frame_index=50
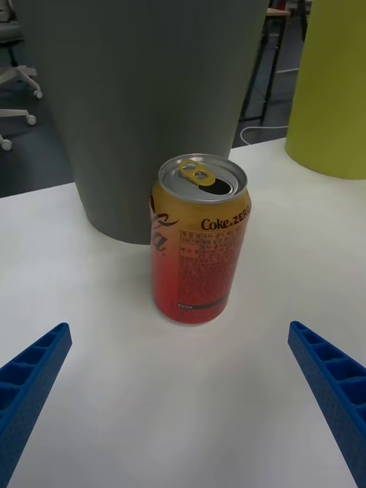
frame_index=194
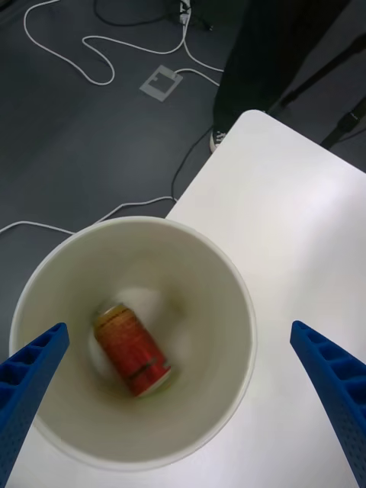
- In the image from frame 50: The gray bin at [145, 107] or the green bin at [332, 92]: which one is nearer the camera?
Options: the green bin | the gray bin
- the gray bin
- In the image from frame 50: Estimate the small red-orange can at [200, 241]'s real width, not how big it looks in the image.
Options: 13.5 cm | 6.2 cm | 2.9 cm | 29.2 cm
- 6.2 cm
